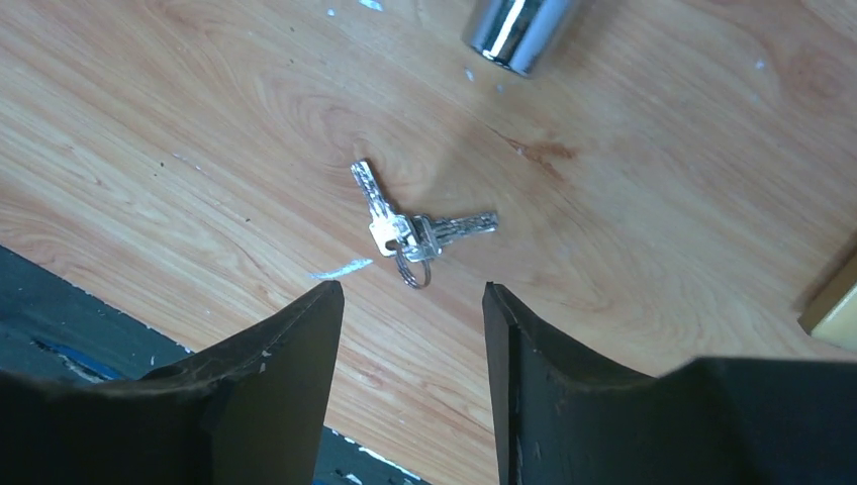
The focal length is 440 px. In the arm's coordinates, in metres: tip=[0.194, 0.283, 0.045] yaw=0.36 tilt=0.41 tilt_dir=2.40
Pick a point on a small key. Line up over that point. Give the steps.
Small key: pixel (439, 232)
Spot straight below the gripper: (422, 253)
Offset right in the image ≈ 0.007 m
Offset up in the image ≈ 0.009 m
Image right, in the arm's axes = (cos(yaw), sin(yaw)) = (cos(0.36), sin(0.36)) = (0.936, 0.352)
Image up, in the arm's axes = (-sin(yaw), cos(yaw)) = (-0.352, 0.936)
Move = offset right × image right + offset up × image up = 0.007 × (0.936, 0.352) + 0.009 × (-0.352, 0.936) = (0.003, 0.011) m
Goal = tip + move = (0.194, 0.283) + (0.003, 0.011) = (0.197, 0.294) m
Distance to move = √(0.003² + 0.011²) = 0.011 m
Already lined up (within 0.02 m)? 0.011 < 0.02, so yes
